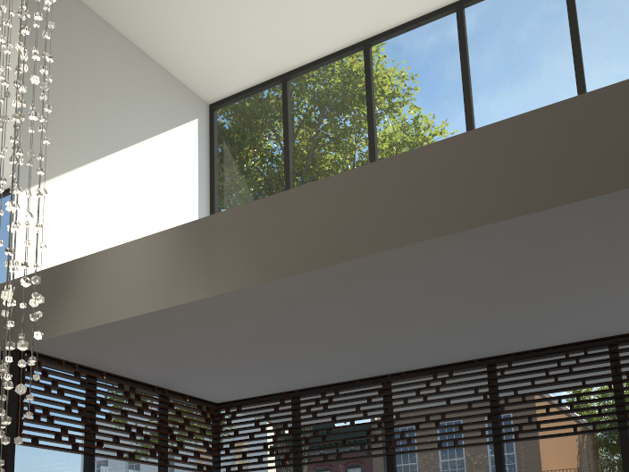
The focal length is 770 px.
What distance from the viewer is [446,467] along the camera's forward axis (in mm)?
5696

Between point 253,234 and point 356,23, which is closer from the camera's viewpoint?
point 253,234

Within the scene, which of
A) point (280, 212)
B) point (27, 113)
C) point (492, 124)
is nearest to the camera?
point (492, 124)

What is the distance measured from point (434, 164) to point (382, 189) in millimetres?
284

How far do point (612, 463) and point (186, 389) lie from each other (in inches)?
132

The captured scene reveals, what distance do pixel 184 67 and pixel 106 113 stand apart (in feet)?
3.98

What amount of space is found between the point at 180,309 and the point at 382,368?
80.0 inches

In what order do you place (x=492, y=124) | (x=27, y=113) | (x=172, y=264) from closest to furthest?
1. (x=492, y=124)
2. (x=172, y=264)
3. (x=27, y=113)

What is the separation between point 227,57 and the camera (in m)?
7.65

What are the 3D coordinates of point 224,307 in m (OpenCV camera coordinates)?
(-0.53, 0.41, 4.55)

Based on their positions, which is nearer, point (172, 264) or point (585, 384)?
point (172, 264)

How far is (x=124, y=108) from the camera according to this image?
23.1ft

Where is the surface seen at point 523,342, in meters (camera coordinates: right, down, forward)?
(1.48, 0.75, 5.47)

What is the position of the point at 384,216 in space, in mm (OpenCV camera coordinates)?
(350, -87, 3988)

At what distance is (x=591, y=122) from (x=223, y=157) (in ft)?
15.9

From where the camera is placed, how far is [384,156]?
22.9ft

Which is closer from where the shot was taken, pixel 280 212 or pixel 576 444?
pixel 280 212

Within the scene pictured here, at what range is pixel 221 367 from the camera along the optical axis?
578 centimetres

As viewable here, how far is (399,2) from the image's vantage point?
7.12 meters

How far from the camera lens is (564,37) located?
6.53 meters

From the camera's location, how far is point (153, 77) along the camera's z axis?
24.7 ft

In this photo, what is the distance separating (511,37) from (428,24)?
80 cm

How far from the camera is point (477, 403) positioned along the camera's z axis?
5.74 m
